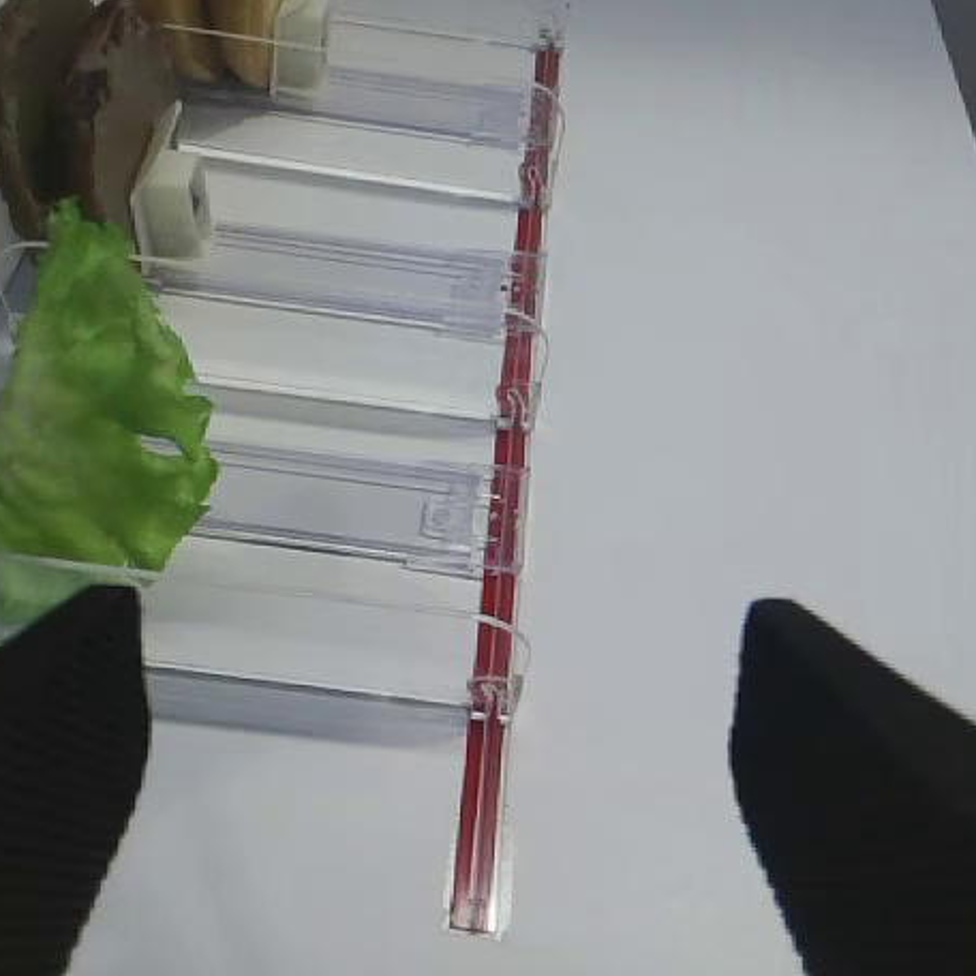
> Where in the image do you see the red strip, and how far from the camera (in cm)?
<506, 591>, 32.3cm
